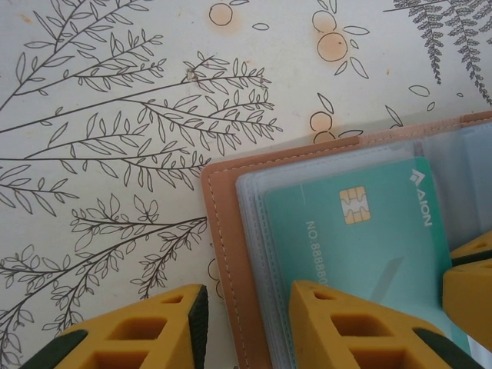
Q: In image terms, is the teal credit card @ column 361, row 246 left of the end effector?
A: no
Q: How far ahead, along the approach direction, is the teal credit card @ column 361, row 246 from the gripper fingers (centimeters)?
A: 1.2 centimetres
